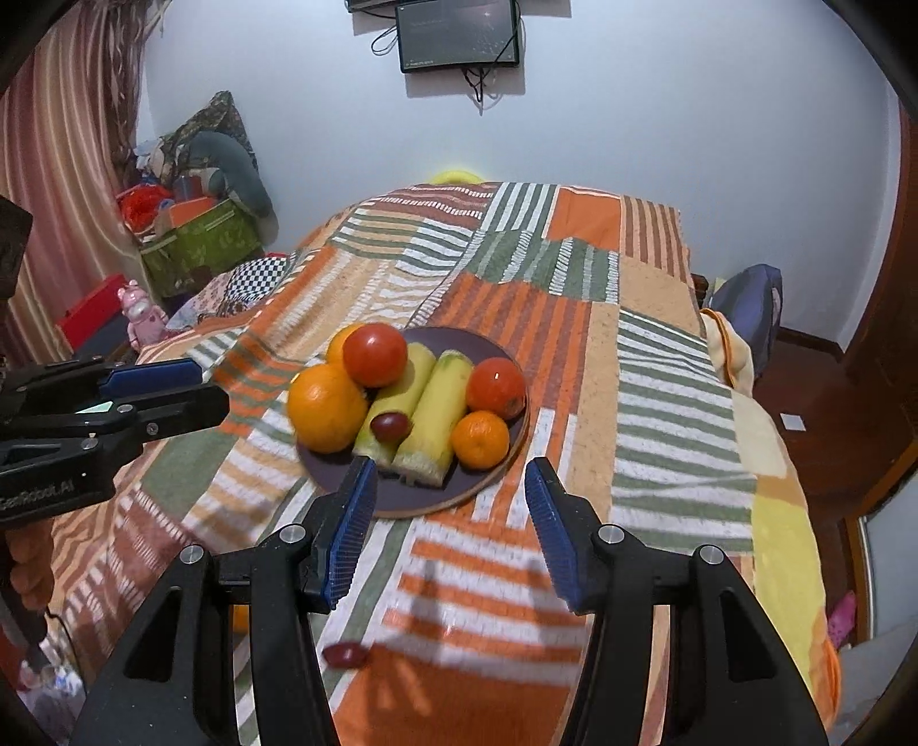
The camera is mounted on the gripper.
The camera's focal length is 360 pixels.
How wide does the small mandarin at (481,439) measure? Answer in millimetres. about 39 mm
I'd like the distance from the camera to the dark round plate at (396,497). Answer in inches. about 9 in
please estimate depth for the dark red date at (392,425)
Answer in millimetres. about 231 mm
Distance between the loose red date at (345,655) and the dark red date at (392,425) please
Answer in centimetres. about 15 cm
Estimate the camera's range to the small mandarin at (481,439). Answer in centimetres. about 22 cm
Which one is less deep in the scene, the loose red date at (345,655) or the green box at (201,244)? the loose red date
